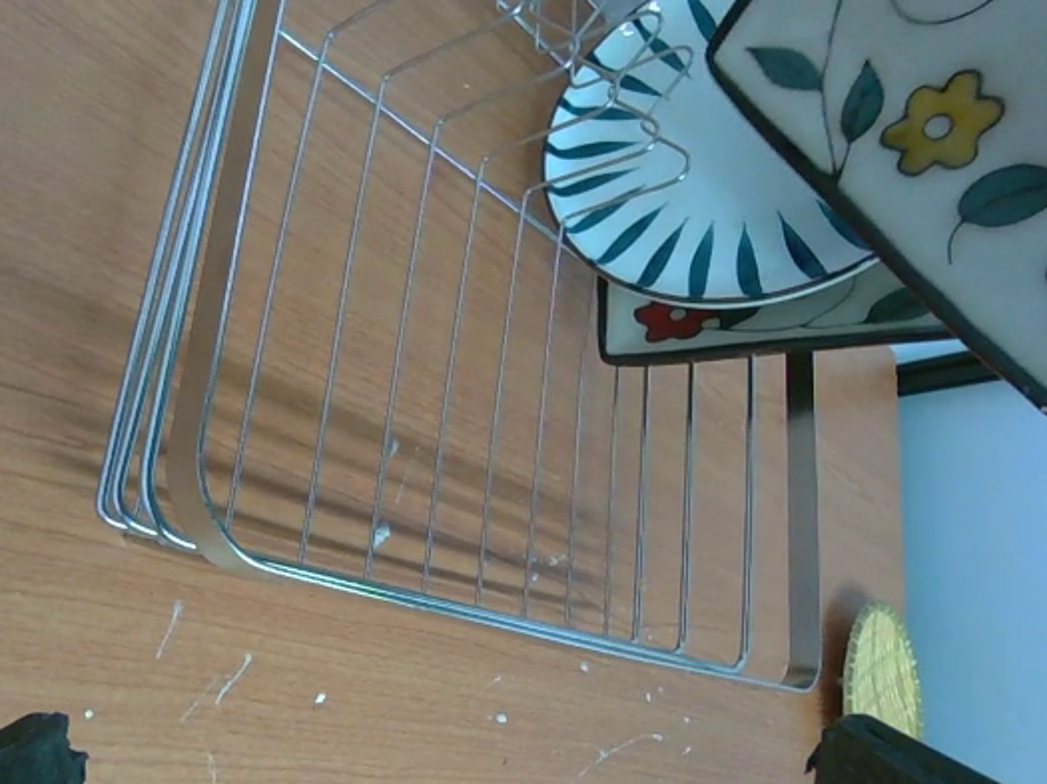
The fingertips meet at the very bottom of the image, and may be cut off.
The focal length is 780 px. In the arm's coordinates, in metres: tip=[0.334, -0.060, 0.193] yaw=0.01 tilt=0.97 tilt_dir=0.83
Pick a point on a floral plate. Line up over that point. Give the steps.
Floral plate: pixel (736, 234)
Spot straight below the gripper: (4, 698)
Error right in the image ≈ 0.260 m
Error up in the image ≈ 0.202 m
Image right, in the arm's axes = (cos(yaw), sin(yaw)) = (cos(0.01), sin(0.01)) = (1.000, 0.010)
Image up, in the arm's axes = (-sin(yaw), cos(yaw)) = (-0.010, 1.000)
Move = error right * image right + error up * image up = 0.260 * (1.000, 0.010) + 0.202 * (-0.010, 1.000) = (0.258, 0.205) m
Goal = tip + move = (0.334, -0.060) + (0.258, 0.205) = (0.592, 0.145) m
Distance to move = sqrt(0.258^2 + 0.205^2) = 0.330 m
Already lined up (within 0.02 m)? 0.330 >= 0.02, so no
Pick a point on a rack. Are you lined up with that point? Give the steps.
Rack: pixel (369, 407)
Spot straight below the gripper: (4, 698)
Error right in the image ≈ 0.129 m
Error up in the image ≈ 0.114 m
Image right, in the arm's axes = (cos(yaw), sin(yaw)) = (cos(0.01), sin(0.01)) = (1.000, 0.010)
Image up, in the arm's axes = (-sin(yaw), cos(yaw)) = (-0.010, 1.000)
Move = error right * image right + error up * image up = 0.129 * (1.000, 0.010) + 0.114 * (-0.010, 1.000) = (0.128, 0.115) m
Goal = tip + move = (0.334, -0.060) + (0.128, 0.115) = (0.462, 0.055) m
Distance to move = sqrt(0.128^2 + 0.115^2) = 0.172 m
Lined up (within 0.02 m)? 0.172 >= 0.02, so no
